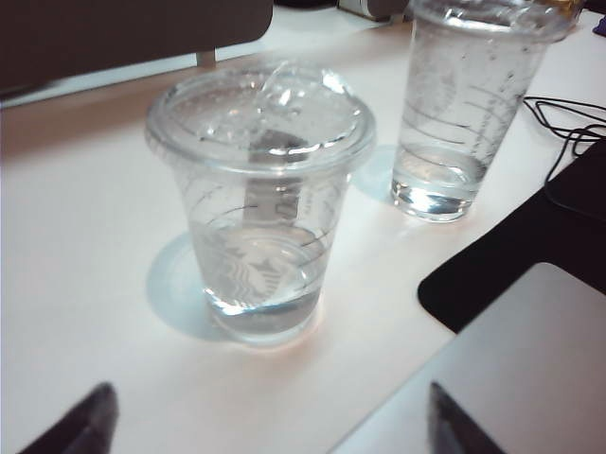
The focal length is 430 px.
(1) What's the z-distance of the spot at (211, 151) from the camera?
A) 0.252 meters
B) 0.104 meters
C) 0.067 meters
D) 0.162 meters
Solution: D) 0.162 meters
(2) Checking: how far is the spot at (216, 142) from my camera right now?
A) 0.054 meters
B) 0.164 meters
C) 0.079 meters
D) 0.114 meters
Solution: B) 0.164 meters
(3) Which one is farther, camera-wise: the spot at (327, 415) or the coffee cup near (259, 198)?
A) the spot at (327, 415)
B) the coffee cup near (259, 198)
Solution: A) the spot at (327, 415)
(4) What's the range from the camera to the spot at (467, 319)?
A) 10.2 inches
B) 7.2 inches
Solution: A) 10.2 inches
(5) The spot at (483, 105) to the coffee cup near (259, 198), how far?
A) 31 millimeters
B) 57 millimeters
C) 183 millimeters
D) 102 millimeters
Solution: C) 183 millimeters
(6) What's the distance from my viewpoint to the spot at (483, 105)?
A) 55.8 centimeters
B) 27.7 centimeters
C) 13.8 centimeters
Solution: B) 27.7 centimeters
